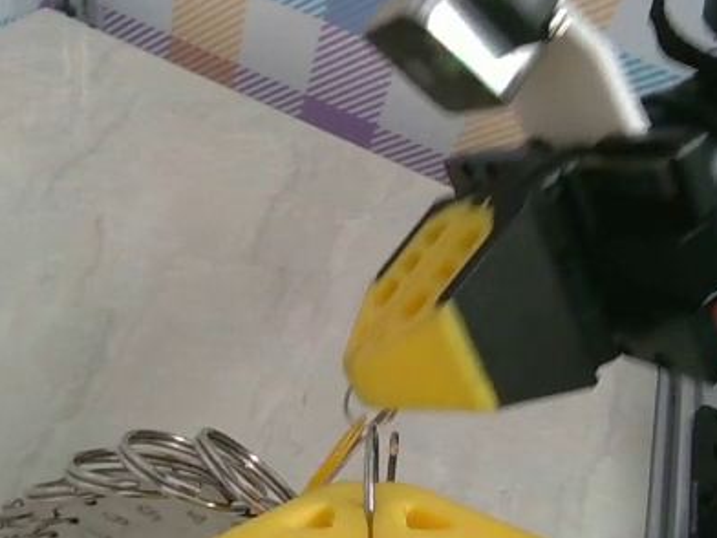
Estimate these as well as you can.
For this image, determine the depth of the spot at (385,297).
A: 22 cm B: 40 cm C: 70 cm
A

Which would the camera see as farther away: the spot at (344,286) or the spot at (626,266)?
A: the spot at (344,286) B: the spot at (626,266)
A

Compared with the spot at (401,288), is the spot at (637,66) closer to the camera?
A: No B: Yes
A

